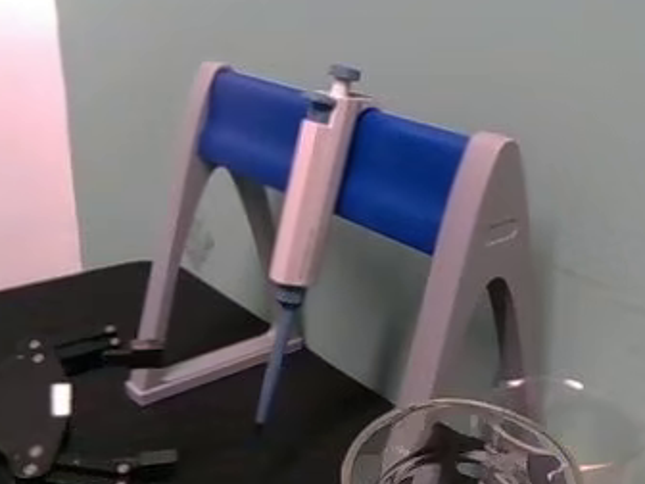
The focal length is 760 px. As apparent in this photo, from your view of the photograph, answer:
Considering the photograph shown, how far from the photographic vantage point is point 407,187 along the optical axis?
43.6 centimetres

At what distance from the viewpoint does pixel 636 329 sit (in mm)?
443

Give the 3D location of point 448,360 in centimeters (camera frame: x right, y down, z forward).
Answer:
(7.0, 6.5, 41.2)

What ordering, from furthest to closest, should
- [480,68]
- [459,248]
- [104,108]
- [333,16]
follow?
[104,108]
[333,16]
[480,68]
[459,248]

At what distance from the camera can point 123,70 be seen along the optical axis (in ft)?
3.078

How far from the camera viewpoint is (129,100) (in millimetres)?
942

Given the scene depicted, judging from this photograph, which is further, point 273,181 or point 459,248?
point 273,181

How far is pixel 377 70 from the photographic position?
22.89 inches

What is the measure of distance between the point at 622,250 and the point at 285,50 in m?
0.360

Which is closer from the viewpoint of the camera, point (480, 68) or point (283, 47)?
point (480, 68)

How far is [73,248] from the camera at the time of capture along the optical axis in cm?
118.6

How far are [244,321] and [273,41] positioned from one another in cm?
28.3

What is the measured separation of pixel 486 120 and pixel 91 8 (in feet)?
2.119

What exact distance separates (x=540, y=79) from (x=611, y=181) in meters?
0.080

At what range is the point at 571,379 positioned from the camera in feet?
1.606

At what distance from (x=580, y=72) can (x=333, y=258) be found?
1.002 ft

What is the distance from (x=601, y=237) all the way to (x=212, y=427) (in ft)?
1.108

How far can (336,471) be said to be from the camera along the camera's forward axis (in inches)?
22.00

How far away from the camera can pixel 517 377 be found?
0.471 meters

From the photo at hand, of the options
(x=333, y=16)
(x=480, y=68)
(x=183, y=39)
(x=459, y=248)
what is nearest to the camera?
(x=459, y=248)

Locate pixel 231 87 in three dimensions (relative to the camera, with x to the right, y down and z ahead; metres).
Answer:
(-0.066, -0.114, 0.571)

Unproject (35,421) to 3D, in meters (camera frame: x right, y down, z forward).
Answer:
(-0.144, 0.091, 0.403)

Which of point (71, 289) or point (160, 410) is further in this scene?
point (71, 289)
